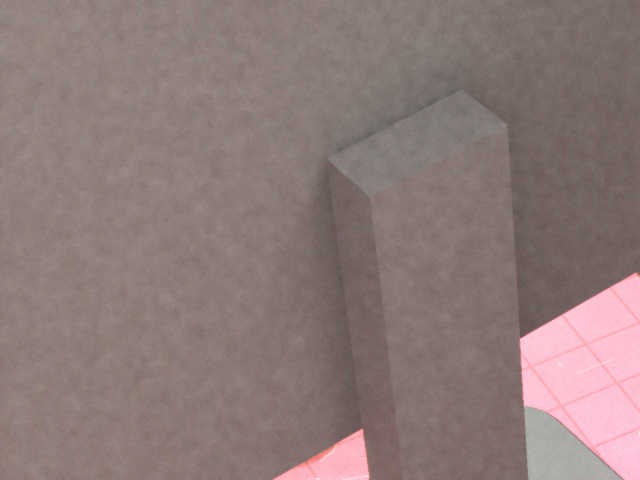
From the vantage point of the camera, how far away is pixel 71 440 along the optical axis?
69.9cm

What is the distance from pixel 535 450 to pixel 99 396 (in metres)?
0.310

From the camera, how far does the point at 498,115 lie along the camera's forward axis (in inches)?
28.91

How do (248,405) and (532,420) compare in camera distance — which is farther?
(532,420)

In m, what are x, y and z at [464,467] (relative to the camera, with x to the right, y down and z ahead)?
(0.053, 0.084, 0.786)

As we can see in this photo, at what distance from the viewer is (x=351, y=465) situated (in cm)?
97.1

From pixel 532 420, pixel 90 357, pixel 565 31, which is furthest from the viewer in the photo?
pixel 532 420

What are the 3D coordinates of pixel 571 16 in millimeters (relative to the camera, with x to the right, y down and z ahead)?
(86, -76, 729)

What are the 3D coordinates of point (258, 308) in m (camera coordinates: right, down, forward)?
(-0.021, 0.023, 0.717)

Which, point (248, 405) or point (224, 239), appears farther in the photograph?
point (248, 405)

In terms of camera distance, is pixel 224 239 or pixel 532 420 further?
pixel 532 420

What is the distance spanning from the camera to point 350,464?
97.1 centimetres

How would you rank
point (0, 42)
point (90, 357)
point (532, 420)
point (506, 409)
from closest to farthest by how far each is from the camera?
point (0, 42) < point (90, 357) < point (506, 409) < point (532, 420)

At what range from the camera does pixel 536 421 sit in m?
0.965

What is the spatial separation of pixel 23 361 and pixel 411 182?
0.446ft

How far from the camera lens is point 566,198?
78.0 centimetres

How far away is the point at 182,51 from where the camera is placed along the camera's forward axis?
2.092ft

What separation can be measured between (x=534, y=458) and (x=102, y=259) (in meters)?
0.341

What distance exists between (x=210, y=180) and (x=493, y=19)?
0.369 feet

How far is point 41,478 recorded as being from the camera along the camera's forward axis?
70.0 cm

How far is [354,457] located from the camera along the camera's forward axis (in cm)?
97.4

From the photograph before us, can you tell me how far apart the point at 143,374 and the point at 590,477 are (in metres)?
0.301

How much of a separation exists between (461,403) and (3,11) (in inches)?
9.92
